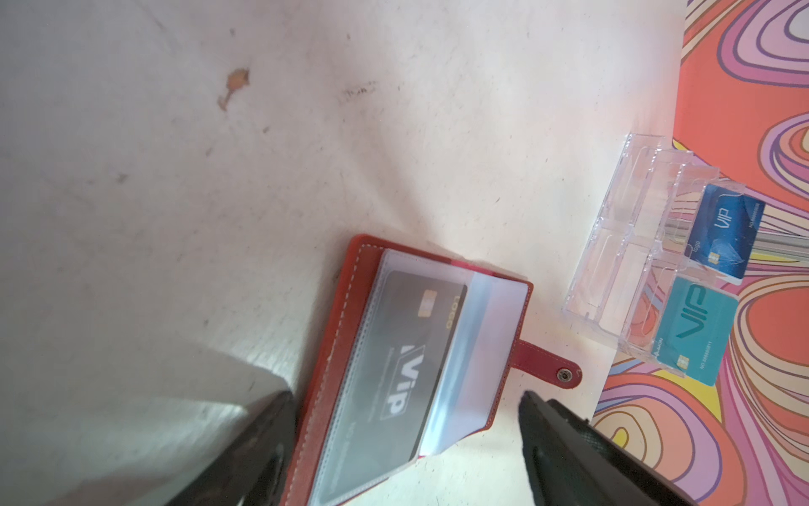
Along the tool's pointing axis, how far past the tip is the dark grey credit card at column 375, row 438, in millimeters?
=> 9 mm.
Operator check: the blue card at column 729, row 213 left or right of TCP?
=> Looks like right.
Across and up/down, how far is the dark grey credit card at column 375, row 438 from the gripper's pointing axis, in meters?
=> The gripper should go 0.013 m to the left and 0.030 m down.
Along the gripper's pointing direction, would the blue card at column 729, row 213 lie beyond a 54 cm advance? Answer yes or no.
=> no
